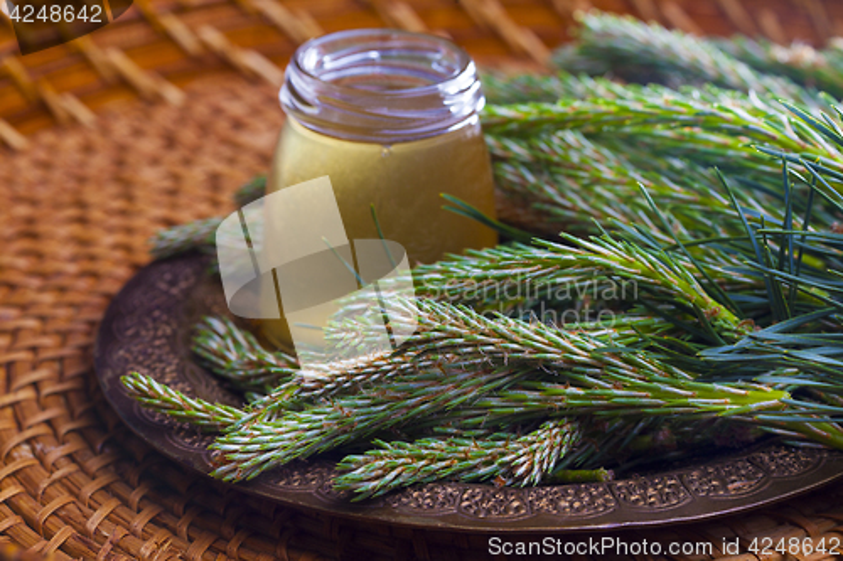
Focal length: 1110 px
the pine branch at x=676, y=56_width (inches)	0.7
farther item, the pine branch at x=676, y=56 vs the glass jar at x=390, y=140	pine branch
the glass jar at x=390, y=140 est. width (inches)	2.5
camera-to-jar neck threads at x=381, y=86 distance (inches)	12.4
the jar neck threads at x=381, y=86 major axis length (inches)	2.0
